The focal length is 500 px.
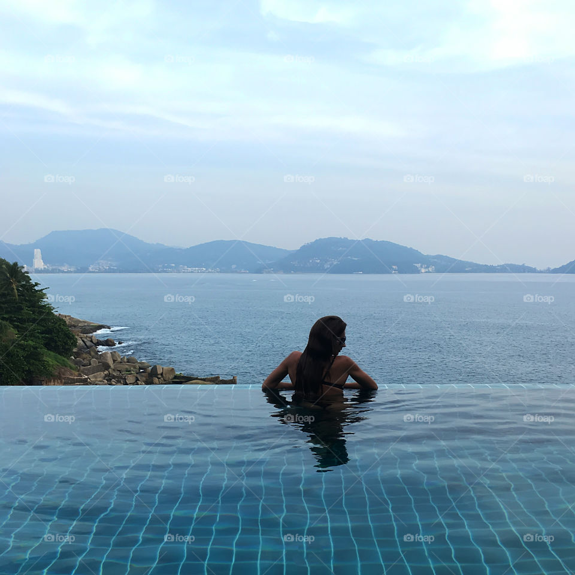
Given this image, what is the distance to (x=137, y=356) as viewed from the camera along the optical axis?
40906mm

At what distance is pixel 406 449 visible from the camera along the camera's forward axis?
19.1ft

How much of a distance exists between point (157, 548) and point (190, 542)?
0.24 meters

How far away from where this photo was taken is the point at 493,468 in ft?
17.3

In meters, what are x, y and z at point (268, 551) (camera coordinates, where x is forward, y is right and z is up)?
(3.72, -0.14, -1.95)

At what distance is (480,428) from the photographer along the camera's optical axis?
22.0 ft

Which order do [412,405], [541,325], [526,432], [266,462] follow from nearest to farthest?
[266,462] → [526,432] → [412,405] → [541,325]

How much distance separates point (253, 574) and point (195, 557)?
0.47 m

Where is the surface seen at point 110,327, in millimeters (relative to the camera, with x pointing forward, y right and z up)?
(60000, -21064, -4740)

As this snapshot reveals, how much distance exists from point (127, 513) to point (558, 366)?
142 ft

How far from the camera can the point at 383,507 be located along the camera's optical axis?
14.4 feet

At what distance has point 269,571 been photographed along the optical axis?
349 centimetres

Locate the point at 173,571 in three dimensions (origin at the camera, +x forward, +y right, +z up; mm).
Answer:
(3461, -783, -1951)

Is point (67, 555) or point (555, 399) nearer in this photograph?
point (67, 555)

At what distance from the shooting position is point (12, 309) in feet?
90.6

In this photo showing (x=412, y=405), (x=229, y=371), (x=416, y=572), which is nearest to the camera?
(x=416, y=572)

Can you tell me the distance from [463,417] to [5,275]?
27.7 metres

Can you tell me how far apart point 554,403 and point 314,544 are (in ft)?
19.7

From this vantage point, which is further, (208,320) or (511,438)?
(208,320)

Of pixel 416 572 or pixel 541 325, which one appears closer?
pixel 416 572

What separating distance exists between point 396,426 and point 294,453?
176 cm

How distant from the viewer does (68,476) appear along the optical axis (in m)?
5.11

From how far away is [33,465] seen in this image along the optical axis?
5484 millimetres
